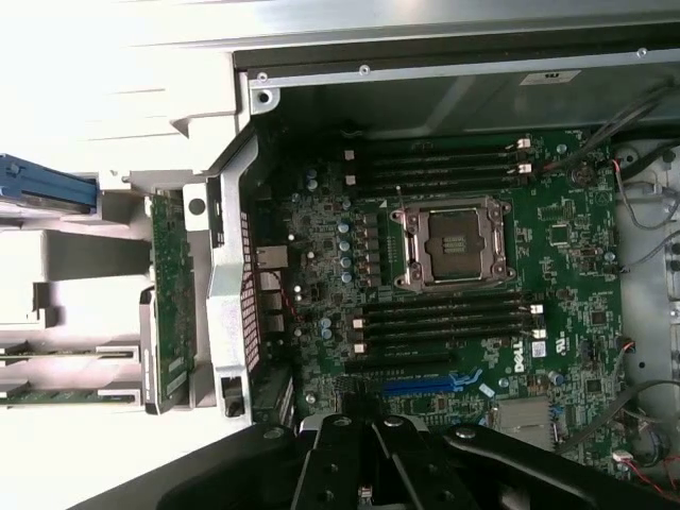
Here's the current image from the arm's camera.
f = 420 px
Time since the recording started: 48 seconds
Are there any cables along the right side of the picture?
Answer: Yes, there are several.
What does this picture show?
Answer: A black gripper is held over an open computer case with a green circuit board inside, next to a white surface holding other computer parts.
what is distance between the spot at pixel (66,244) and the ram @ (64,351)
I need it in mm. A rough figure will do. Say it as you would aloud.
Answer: One hundred sixty-six millimetres.
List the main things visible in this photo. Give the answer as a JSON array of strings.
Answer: ["green motherboard", "processor socket", "memory slots", "blue expansion slot", "metal computer case", "cables", "green circuit card", "blue object", "black gripper"]
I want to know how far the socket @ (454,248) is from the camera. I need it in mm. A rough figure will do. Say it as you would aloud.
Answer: Three hundred fifty-two millimetres.
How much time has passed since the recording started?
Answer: 48 seconds
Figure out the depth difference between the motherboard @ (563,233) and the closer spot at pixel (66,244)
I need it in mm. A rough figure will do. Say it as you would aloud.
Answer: One hundred twelve millimetres.
